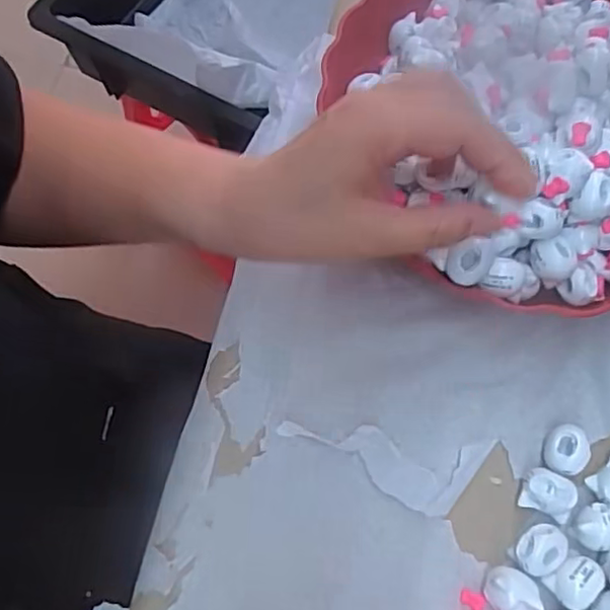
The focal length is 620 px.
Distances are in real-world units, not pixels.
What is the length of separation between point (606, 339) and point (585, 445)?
0.221 feet

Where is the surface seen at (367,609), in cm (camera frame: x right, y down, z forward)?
(3.0, 14.6, 29.9)

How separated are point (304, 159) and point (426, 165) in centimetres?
9.0

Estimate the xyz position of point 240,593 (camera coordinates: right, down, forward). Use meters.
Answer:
(-0.031, 0.140, 0.302)

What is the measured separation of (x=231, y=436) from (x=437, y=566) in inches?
4.80

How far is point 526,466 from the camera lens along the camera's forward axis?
325 millimetres

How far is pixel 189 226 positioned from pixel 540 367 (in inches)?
7.98

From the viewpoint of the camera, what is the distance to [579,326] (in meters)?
0.35

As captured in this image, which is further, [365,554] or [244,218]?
[365,554]

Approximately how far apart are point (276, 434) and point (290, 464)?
1.7 cm

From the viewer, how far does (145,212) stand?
0.964 ft

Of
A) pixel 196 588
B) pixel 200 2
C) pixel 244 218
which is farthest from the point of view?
pixel 200 2

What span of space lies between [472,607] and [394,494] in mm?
63

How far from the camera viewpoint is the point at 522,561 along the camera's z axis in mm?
297

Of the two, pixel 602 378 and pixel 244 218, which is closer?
pixel 244 218

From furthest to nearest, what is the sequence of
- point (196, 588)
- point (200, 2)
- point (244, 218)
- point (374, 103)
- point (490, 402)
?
point (200, 2) → point (490, 402) → point (196, 588) → point (244, 218) → point (374, 103)

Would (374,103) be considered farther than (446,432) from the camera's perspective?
No

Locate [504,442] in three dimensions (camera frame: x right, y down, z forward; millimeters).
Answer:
(105, 72, 327)

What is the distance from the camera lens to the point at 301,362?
1.118ft

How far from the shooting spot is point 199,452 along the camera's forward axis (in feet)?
1.06

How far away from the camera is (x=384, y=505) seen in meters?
0.31

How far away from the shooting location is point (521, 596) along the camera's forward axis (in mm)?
288

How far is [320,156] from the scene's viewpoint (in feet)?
0.80
